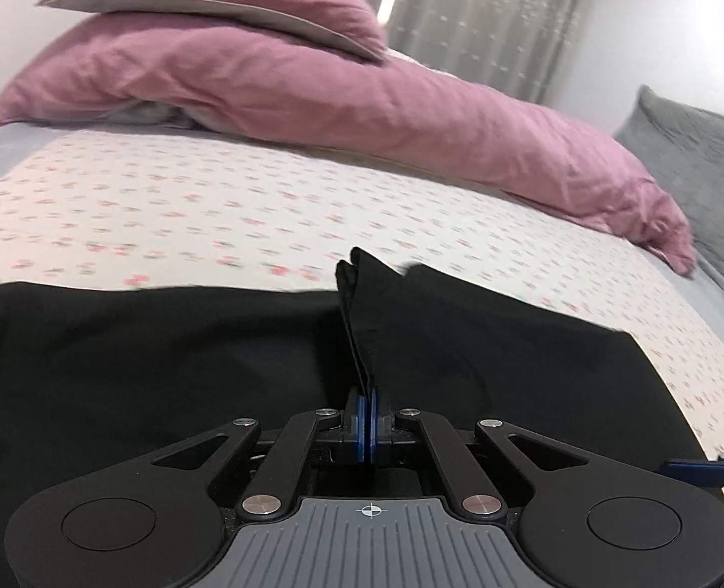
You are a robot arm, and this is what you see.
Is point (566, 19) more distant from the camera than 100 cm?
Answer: yes
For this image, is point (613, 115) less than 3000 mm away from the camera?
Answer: yes
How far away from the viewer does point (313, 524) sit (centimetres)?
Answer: About 5.5 cm from the camera.
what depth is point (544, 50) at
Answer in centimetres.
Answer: Estimated at 175.4 cm.
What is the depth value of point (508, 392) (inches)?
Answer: Depth: 8.7 in.
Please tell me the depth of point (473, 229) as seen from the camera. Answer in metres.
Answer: 0.483 m from the camera.
